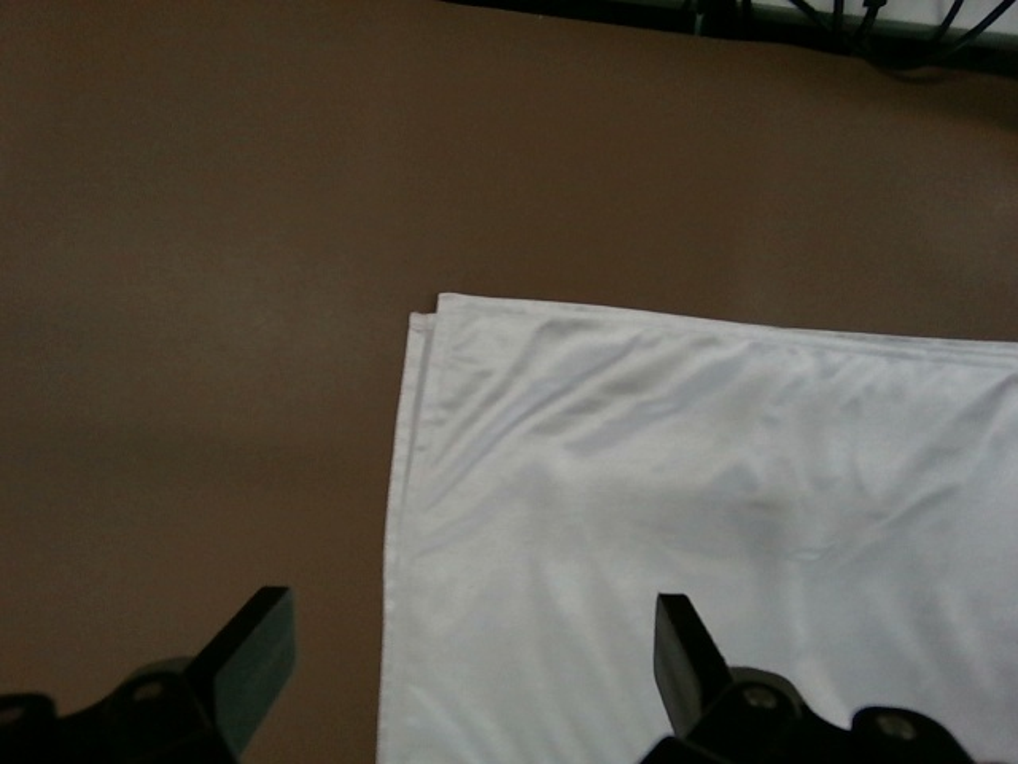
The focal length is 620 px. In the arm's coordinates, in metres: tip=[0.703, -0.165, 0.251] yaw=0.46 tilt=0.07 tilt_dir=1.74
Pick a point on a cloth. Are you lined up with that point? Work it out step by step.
Cloth: pixel (716, 527)
Where the gripper would land: (492, 474)
Error right in the image ~ 0.153 m
Error up in the image ~ -0.040 m
Image right, in the arm's axes = (cos(yaw), sin(yaw)) = (cos(0.46), sin(0.46)) = (0.896, 0.444)
Image up, in the arm's axes = (-sin(yaw), cos(yaw)) = (-0.444, 0.896)
Move = error right * image right + error up * image up = 0.153 * (0.896, 0.444) + (-0.040) * (-0.444, 0.896) = (0.155, 0.032) m
New position = tip + move = (0.703, -0.165) + (0.155, 0.032) = (0.858, -0.133) m
Length of the move = sqrt(0.155**2 + 0.032**2) = 0.158 m
Lined up (within 0.02 m)? 0.158 >= 0.02, so no
